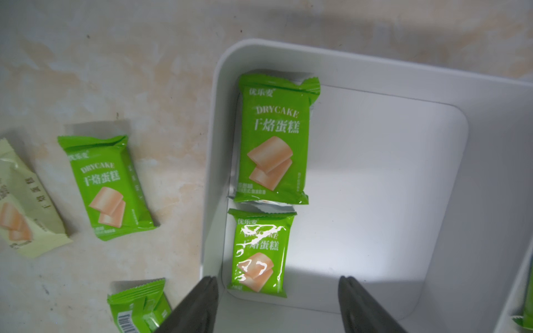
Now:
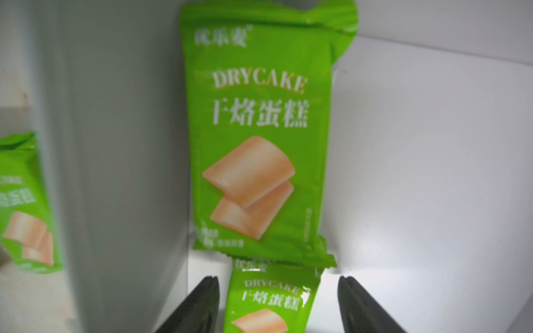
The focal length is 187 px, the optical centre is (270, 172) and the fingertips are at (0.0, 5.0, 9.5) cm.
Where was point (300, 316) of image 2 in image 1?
[280, 253]
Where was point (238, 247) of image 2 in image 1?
[262, 194]
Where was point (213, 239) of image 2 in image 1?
[249, 189]
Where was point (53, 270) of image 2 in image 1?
[119, 232]
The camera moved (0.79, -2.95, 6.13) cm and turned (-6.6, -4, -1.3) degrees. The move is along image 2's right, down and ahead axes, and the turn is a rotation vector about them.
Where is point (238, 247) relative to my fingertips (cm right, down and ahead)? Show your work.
Same point in image 1: (262, 194)
Lens distortion: small
Without the rotation = (262, 194) rotated by (6.6, 4, 1.3) degrees = (275, 172)
Disparity in y = 172 - 247 = -75 px
Pixels from centre = 172 - 172 = 0 px
Depth = (focal length × move down - pixels from centre × move ahead) / disparity = (187 × (-2.95) - 0 × 6.13) / (-75) = (-551.65 - 0) / (-75) = -551.65 / (-75) = 7.4 cm
Right of the camera ≈ -1.3 cm
Down from the camera ≈ 2.8 cm
From the fingertips = (right, down, depth) - fingertips = (-1.3, 2.8, 7.4) - (0.0, 5.0, 9.5) = (-1.3, -2.2, -2.1) cm
Between the fingers? no
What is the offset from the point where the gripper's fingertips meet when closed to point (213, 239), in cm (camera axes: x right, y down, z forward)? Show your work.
Same point in image 1: (249, 189)
Lens distortion: small
Without the rotation = (249, 189) rotated by (6.6, 4, 1.3) degrees = (262, 167)
Disparity in y = 167 - 239 = -72 px
Pixels from centre = 167 - 172 = -5 px
Depth = (focal length × move down - pixels from centre × move ahead) / disparity = (187 × (-2.95) - (-5) × 6.13) / (-72) = (-551.65 - (-30.65)) / (-72) = -521 / (-72) = 7.2 cm
Right of the camera ≈ -2.2 cm
Down from the camera ≈ 2.4 cm
From the fingertips = (right, down, depth) - fingertips = (-2.2, 2.4, 7.2) - (0.0, 5.0, 9.5) = (-2.2, -2.6, -2.3) cm
Between the fingers? no
